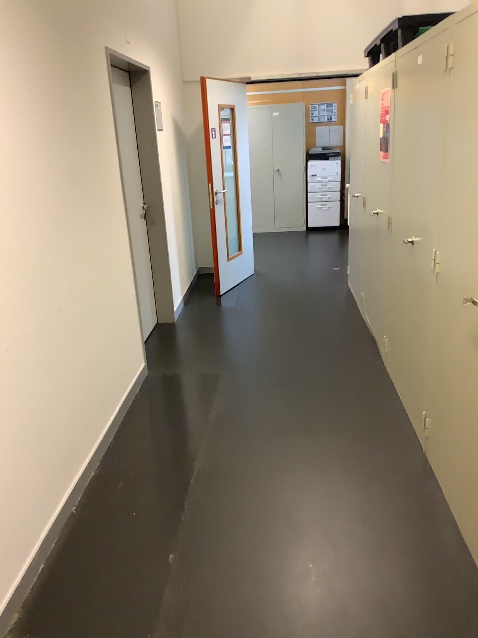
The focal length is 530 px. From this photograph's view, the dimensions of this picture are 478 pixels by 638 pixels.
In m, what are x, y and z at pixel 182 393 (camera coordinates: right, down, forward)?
(-0.35, 0.51, 3.29)

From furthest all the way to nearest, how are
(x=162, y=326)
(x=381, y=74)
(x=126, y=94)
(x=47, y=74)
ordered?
1. (x=162, y=326)
2. (x=126, y=94)
3. (x=381, y=74)
4. (x=47, y=74)

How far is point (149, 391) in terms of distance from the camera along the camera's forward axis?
333 cm

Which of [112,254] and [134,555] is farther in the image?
[112,254]

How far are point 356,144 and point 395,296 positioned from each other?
179 cm

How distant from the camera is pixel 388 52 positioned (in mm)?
3439

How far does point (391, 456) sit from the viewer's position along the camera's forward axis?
2.56 m

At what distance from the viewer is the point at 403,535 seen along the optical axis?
6.75ft

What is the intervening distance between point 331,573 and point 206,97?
13.7ft

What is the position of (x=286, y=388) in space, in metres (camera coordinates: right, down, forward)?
(0.30, 0.48, 3.30)

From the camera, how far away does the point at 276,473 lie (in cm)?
249

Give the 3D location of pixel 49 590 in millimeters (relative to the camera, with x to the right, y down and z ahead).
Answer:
(-678, 1003, 1908)

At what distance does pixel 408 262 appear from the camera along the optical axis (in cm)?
273

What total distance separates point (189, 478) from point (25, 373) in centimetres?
96

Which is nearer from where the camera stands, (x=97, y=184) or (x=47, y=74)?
(x=47, y=74)

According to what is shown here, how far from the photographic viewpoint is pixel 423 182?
240 centimetres

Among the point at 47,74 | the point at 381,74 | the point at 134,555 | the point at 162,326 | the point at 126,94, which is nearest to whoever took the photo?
the point at 134,555

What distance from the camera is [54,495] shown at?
2203 mm

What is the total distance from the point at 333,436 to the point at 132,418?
114 cm

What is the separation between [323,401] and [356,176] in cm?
216

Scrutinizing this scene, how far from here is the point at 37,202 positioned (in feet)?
6.74

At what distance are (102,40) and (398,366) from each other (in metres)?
2.47

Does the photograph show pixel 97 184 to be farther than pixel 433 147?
Yes
